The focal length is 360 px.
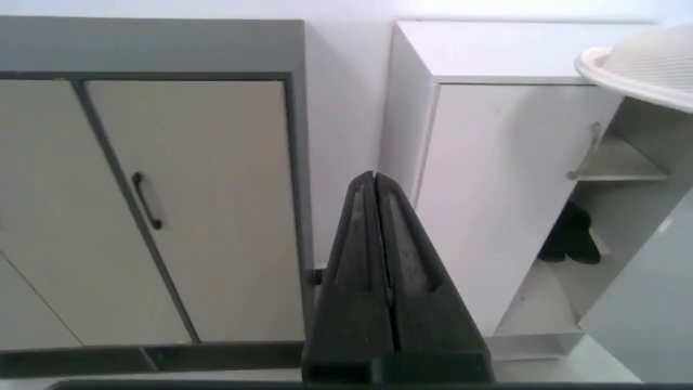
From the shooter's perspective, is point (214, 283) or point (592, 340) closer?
point (214, 283)

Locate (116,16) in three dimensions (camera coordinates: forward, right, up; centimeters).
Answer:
(62.0, -40.6, 32.5)

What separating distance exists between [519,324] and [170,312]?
0.788 m

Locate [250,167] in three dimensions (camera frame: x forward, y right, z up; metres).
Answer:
(0.505, -0.136, 0.048)

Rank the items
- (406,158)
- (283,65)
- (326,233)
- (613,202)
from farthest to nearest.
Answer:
(326,233) → (613,202) → (406,158) → (283,65)

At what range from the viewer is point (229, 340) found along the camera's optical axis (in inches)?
30.85

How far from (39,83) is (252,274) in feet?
1.342

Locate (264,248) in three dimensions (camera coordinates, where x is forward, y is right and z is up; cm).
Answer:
(61.0, -14.0, -8.2)

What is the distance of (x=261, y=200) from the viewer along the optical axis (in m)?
0.545

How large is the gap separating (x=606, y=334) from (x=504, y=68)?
690 millimetres

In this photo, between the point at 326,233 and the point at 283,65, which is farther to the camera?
the point at 326,233

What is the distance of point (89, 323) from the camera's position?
0.715 metres

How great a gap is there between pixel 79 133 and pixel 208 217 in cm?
20.0

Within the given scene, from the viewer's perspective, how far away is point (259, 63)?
17.62 inches

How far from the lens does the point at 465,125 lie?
477 mm

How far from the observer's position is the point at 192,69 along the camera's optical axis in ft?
1.391

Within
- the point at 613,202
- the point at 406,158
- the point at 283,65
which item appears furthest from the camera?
the point at 613,202

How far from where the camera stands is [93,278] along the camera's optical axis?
0.632m

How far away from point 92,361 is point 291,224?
691 mm

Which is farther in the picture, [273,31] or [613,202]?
[613,202]

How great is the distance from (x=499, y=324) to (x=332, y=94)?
66.1cm

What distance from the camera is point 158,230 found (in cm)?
56.9

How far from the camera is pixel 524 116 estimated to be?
474 millimetres
